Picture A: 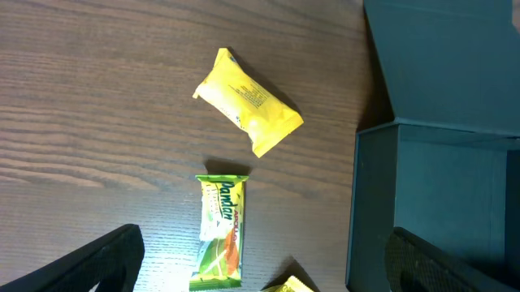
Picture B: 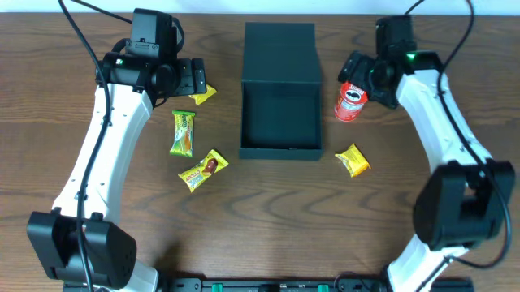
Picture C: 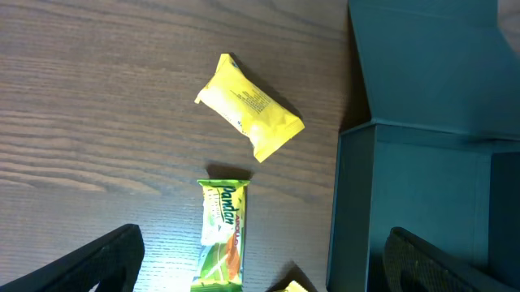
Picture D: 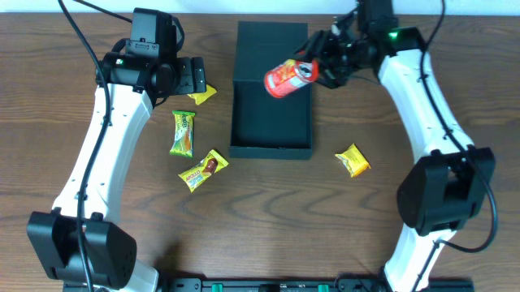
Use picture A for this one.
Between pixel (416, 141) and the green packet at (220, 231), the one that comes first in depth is the green packet at (220, 231).
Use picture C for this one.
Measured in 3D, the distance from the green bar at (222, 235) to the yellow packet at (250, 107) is 14 centimeters.
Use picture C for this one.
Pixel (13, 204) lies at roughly 28 centimeters from the camera.
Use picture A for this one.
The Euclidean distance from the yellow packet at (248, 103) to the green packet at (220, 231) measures 14 centimeters.
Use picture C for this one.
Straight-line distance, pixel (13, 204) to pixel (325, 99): 36 centimeters.
